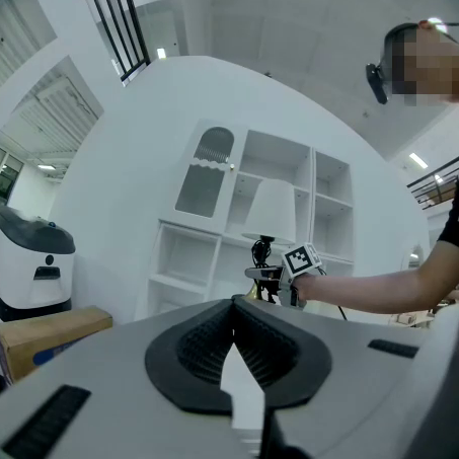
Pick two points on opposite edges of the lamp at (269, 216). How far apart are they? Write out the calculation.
True size: about 21.6 cm
Edge pixels: (269, 179), (269, 254)
Apparent size = 254 - 179 = 75 px
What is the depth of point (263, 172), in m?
1.031
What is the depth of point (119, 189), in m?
0.947
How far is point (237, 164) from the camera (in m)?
0.742
